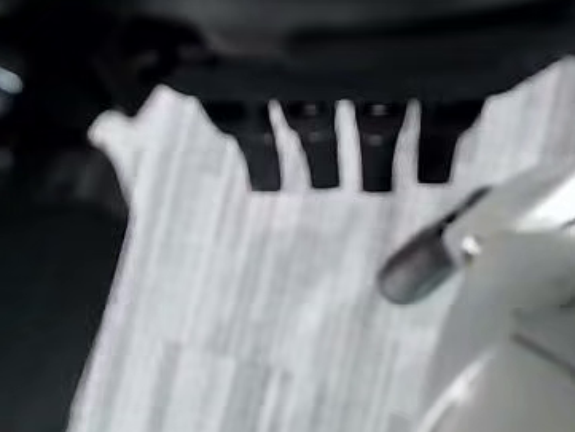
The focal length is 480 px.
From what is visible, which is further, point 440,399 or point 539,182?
point 539,182

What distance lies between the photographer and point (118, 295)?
65.8 centimetres

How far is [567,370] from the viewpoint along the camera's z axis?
8.8 centimetres

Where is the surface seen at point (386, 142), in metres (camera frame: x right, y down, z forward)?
(0.025, -0.019, 0.120)

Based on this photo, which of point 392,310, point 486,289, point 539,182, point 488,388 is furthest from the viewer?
point 392,310

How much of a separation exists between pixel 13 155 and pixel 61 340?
28 millimetres

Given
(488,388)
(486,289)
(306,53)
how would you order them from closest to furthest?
(306,53) < (488,388) < (486,289)

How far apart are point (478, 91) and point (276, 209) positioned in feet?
1.732

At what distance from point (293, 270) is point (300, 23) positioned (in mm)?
546

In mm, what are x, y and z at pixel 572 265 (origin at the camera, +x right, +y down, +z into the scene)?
(72, 13, 112)

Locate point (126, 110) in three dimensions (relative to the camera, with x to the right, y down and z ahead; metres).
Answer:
(-0.024, -0.016, 0.077)

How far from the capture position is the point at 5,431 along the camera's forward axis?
73mm

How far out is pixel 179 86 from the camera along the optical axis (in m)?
0.080

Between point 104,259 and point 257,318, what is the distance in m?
0.541

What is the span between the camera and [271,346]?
1.985 ft

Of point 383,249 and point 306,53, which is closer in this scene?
point 306,53

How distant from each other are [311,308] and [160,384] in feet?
0.723

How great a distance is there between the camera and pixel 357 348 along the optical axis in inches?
22.73

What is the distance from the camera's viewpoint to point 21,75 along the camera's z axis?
61 millimetres

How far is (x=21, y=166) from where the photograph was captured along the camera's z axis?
0.220 feet

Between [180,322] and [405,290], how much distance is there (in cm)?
28.4

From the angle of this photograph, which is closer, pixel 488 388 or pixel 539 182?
pixel 488 388

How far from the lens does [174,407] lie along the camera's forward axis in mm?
647
